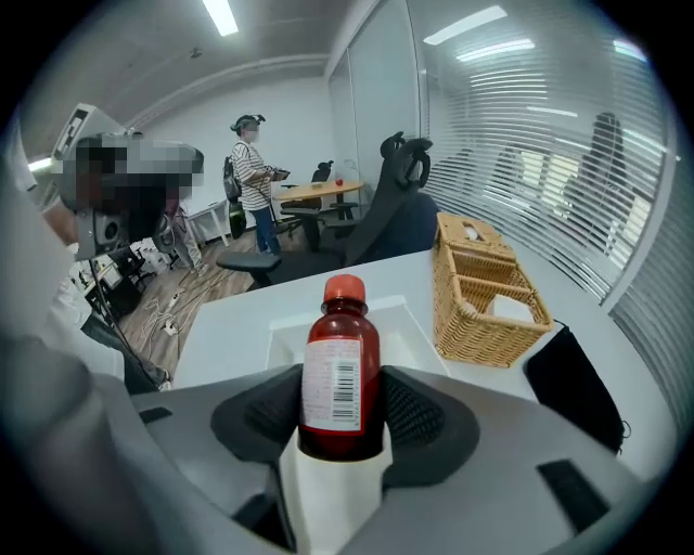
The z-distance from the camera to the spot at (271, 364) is 14.5 cm.
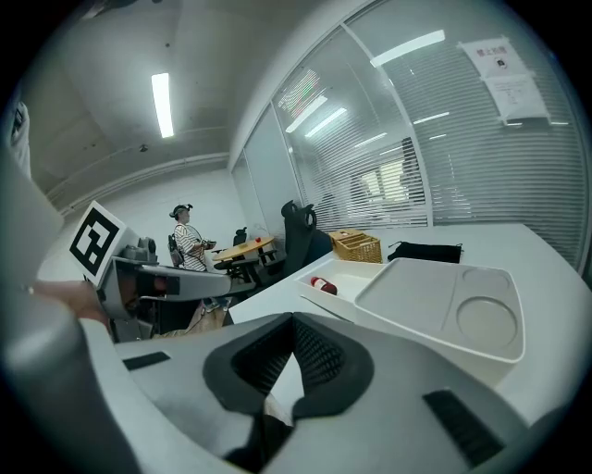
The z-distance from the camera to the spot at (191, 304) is 13.6 cm.
